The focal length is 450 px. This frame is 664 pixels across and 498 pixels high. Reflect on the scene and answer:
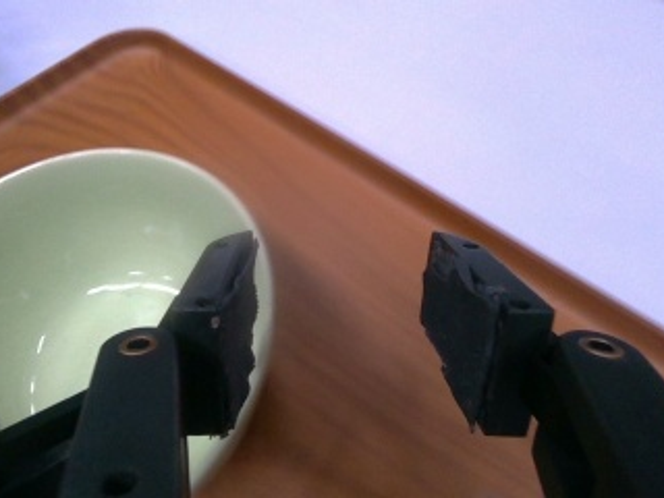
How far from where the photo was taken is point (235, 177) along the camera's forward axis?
22.9 centimetres

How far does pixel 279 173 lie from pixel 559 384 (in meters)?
0.18

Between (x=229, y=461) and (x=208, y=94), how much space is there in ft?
0.66

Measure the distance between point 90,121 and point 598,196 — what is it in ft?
0.90

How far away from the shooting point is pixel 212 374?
0.07 metres

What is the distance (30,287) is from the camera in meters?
0.15

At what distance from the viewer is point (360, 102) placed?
261 mm

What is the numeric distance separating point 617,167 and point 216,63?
22.4 cm

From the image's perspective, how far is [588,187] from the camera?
0.23 metres

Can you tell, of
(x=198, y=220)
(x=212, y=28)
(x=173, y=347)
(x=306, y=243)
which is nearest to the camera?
(x=173, y=347)

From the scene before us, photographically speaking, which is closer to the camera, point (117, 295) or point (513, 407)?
point (513, 407)

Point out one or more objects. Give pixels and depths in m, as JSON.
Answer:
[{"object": "bowl", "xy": [44, 301], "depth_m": 0.156}, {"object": "bare tray", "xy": [353, 312], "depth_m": 0.191}]

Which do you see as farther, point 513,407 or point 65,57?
point 65,57

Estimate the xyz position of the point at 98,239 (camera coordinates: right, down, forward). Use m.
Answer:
(-0.086, -0.003, 0.159)

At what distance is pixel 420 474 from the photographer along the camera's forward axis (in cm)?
16.0

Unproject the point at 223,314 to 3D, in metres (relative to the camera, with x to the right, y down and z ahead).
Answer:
(-0.018, 0.010, 0.071)

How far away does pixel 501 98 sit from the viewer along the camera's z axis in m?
0.26

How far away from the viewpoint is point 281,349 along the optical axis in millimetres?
182
